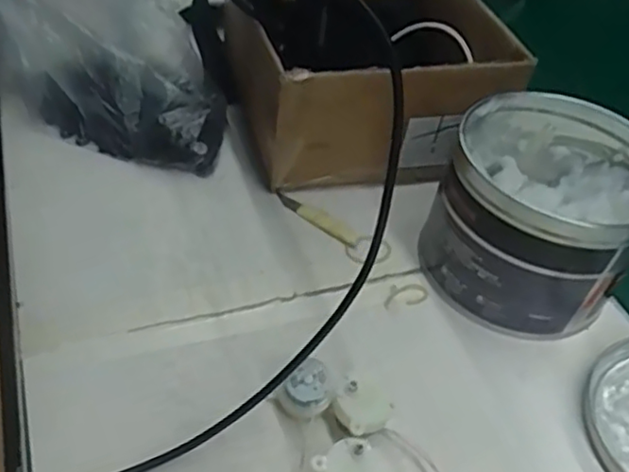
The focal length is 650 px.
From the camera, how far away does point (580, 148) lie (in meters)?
0.470

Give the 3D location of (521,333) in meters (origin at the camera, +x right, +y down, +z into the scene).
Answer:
(0.132, 0.062, 0.431)

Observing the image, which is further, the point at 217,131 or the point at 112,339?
the point at 217,131

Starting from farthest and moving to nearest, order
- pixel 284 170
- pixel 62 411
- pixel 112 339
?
pixel 284 170
pixel 112 339
pixel 62 411

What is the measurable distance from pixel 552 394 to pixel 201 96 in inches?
13.11

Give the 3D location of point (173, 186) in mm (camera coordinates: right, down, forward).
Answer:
(-108, -37, 490)

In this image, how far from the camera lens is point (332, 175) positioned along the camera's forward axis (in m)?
0.492

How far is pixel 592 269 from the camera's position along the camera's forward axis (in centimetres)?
38.9

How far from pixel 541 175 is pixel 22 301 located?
0.366 metres

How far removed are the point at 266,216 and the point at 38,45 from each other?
0.223 meters

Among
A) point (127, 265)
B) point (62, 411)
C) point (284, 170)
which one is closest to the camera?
point (62, 411)

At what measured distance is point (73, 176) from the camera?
1.594 feet

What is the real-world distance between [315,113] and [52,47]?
213 millimetres

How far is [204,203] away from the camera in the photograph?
481mm

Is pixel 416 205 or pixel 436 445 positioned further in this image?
pixel 416 205

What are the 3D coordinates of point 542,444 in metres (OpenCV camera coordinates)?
(0.128, 0.117, 0.382)

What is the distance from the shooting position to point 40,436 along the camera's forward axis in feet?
1.106

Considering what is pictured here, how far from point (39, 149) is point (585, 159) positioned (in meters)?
0.408

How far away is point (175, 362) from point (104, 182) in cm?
17.5

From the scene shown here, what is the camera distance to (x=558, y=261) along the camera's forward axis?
0.393m

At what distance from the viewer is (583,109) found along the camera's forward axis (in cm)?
43.7

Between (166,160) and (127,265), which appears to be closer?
(127,265)

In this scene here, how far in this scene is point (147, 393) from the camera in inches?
14.27
